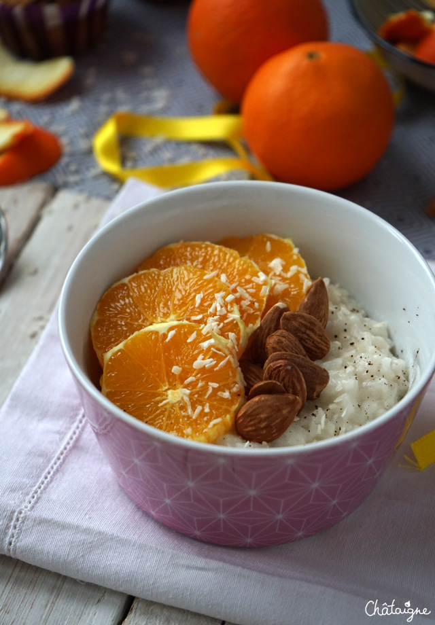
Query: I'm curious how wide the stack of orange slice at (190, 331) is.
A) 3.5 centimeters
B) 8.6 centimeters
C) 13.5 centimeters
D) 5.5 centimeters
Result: D)
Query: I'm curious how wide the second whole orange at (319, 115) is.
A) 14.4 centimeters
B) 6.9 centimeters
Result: B)
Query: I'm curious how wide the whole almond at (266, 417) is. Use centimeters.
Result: 1.5 centimeters
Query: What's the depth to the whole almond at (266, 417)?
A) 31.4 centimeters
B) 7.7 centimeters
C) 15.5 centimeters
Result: A)
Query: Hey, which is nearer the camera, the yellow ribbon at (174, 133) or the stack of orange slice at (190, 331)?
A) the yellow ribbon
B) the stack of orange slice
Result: B)
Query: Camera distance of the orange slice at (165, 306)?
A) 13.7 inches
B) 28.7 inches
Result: A)
